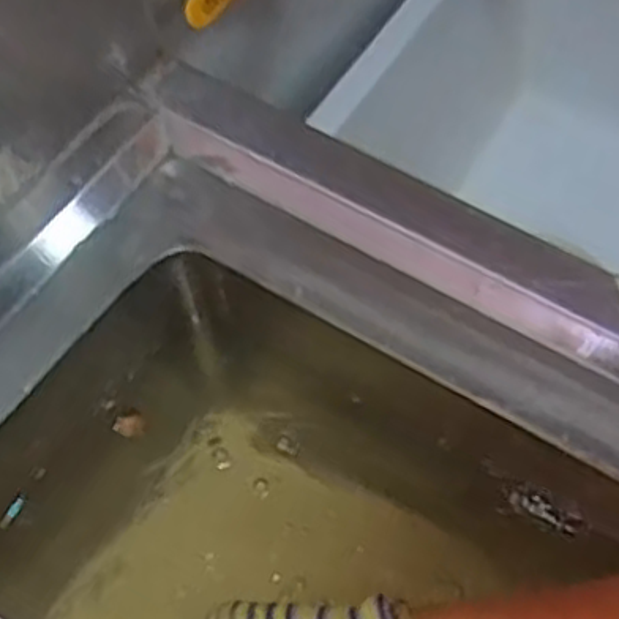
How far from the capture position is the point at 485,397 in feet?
1.774

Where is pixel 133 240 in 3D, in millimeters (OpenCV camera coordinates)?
(-100, -39, 603)

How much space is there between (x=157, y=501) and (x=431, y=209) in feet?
0.752

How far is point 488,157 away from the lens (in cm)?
135.8

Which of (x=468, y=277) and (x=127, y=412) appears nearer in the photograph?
(x=468, y=277)

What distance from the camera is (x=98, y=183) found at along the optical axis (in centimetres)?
62.4

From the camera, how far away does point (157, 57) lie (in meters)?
0.658

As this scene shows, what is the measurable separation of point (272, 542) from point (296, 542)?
14 mm

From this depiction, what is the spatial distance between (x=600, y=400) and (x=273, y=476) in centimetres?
19.8

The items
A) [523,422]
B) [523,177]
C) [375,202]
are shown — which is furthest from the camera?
[523,177]

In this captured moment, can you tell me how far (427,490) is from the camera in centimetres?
62.5

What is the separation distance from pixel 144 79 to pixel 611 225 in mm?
865

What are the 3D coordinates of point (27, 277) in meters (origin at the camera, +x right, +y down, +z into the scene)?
(-0.157, -0.017, 0.596)

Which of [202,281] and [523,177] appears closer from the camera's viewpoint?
[202,281]

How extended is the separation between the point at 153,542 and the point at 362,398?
147 millimetres

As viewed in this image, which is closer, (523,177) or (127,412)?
(127,412)

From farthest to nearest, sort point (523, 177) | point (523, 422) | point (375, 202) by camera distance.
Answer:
point (523, 177), point (375, 202), point (523, 422)

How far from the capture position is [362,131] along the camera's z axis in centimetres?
134.7

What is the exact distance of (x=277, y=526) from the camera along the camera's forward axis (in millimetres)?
588

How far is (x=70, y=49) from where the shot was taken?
605mm

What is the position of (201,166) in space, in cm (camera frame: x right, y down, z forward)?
(-6.3, -8.5, 62.7)

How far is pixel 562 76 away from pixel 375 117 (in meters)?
0.247

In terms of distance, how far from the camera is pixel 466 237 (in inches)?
22.35
